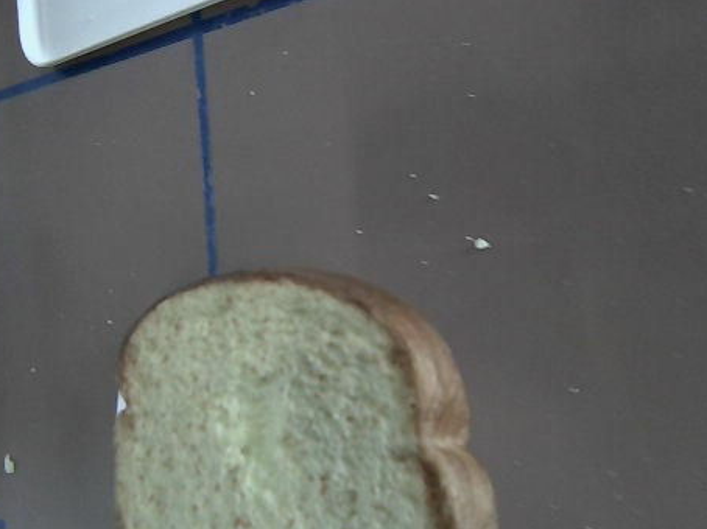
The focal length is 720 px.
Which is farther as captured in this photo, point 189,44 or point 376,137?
point 189,44

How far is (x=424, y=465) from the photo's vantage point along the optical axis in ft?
0.467

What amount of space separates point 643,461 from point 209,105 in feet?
1.130

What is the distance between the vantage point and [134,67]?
1.754 feet

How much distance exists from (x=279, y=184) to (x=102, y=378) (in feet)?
0.805

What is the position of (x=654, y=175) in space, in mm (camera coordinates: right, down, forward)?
(136, -40, 319)

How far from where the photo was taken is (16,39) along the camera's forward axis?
63.0cm

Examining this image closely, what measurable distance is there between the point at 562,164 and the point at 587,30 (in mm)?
63

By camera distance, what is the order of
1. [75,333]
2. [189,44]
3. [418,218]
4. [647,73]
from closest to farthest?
1. [647,73]
2. [418,218]
3. [189,44]
4. [75,333]

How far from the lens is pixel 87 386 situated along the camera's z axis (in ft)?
1.961

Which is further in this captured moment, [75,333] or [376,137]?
[75,333]

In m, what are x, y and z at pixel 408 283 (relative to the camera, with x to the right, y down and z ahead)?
(0.031, 0.011, 0.403)

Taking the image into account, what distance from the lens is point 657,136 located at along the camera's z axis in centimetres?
31.7

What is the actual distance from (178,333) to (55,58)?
48.9 centimetres

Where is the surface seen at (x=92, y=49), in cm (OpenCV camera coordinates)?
(-20.0, -16.6, 55.6)

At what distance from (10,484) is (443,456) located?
65.8 cm

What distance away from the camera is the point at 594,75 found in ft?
1.089

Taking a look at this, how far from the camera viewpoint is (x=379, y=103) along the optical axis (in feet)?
1.332

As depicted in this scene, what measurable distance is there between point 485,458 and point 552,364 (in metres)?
0.065

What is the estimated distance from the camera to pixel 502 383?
0.372 metres

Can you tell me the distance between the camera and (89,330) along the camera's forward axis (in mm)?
591

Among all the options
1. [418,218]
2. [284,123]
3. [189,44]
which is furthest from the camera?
[189,44]
